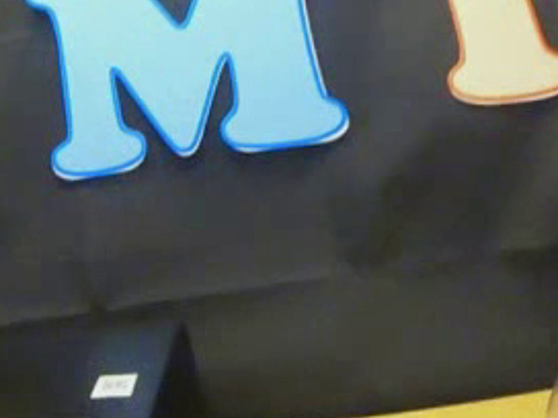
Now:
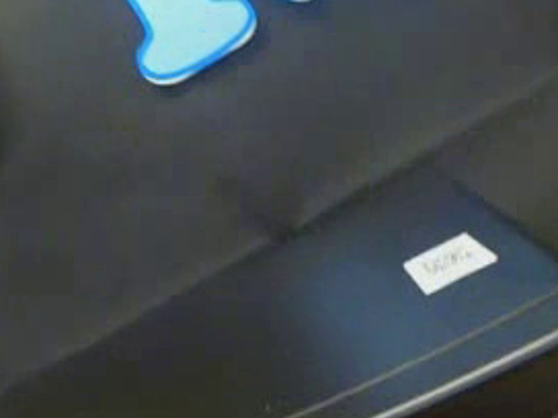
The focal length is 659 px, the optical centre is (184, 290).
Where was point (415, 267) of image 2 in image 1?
[100, 380]
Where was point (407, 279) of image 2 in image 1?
[94, 384]
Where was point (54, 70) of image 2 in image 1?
[0, 130]
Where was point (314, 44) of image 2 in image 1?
[176, 189]
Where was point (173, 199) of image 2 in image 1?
[35, 256]
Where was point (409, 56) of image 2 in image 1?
[235, 219]
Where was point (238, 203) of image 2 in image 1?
[76, 275]
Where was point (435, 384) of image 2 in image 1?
out of view
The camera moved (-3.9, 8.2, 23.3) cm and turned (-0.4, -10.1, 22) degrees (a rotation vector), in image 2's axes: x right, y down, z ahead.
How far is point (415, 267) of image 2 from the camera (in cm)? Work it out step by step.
Match in image 1: (100, 380)
Lens distortion: too large to triangulate
Depth by eye ≈ 25.3 cm
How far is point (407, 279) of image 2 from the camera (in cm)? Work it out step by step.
Match in image 1: (94, 384)
Lens distortion: too large to triangulate
Depth by eye ≈ 24.8 cm
